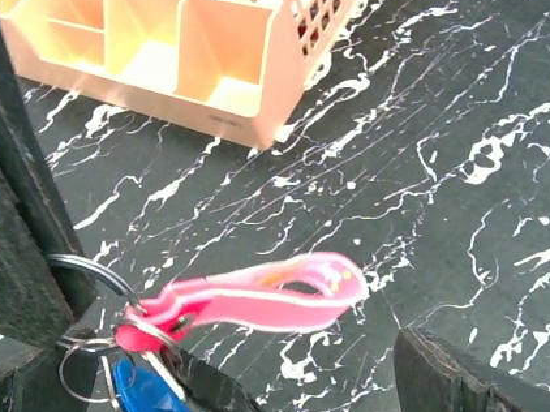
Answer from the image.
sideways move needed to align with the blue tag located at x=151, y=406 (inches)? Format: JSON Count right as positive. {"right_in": -0.9}
